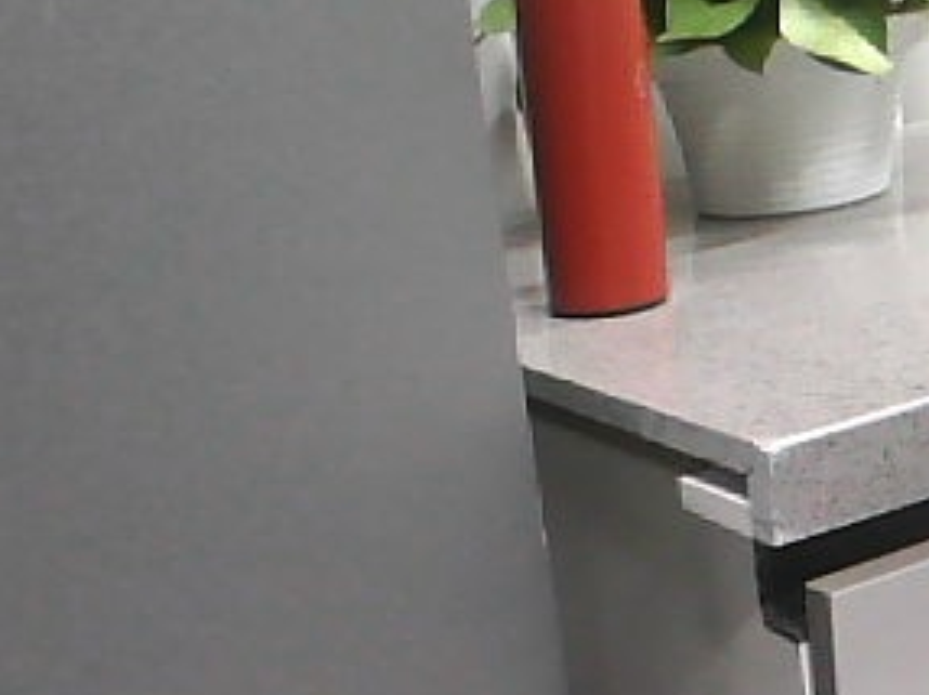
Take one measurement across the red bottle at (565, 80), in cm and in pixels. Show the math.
Physical span ≈ 7.3 cm
Opposite edges: (520, 85), (649, 71)
Span in pixels = √((649 − 520)² + (85 − 71)²) = 130 px
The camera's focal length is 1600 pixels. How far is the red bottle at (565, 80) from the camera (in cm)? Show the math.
Depth = focal length × physical span / span in pixels = 1600 × 7.3 / 130 = 89.8 cm
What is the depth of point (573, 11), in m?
0.868
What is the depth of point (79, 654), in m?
0.534
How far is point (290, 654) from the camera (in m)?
0.591
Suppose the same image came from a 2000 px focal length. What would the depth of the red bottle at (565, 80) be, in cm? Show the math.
Depth = focal length × physical span / span in pixels = 2000 × 7.3 / 130 = 112.3 cm
